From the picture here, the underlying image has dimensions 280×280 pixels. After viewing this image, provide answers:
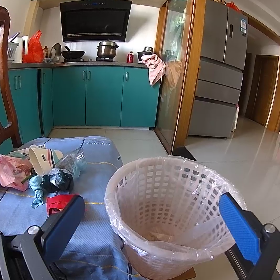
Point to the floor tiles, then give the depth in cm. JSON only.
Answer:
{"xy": [272, 162], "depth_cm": 150.7}

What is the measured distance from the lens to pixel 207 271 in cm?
48.1

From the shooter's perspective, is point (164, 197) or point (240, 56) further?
point (240, 56)

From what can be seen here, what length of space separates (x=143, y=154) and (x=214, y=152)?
0.809m

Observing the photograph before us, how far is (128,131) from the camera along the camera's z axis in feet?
6.154

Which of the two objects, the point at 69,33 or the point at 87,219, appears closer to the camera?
the point at 87,219

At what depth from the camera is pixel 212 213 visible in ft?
1.115

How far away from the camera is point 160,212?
42.9 cm

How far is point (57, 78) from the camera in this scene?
1549mm

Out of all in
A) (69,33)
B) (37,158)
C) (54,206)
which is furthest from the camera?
(69,33)

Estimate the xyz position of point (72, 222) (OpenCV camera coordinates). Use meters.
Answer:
(-0.045, 0.053, 0.088)

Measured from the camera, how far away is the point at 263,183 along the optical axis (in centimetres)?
114.2

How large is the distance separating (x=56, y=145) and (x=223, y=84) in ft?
6.126

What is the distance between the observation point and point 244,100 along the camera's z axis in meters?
4.078

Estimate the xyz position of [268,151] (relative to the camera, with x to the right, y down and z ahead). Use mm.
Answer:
(1903, 142, 1839)

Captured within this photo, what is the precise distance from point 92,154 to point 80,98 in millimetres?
1413

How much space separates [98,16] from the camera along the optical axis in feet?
5.046

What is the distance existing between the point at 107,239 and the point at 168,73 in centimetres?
163.7
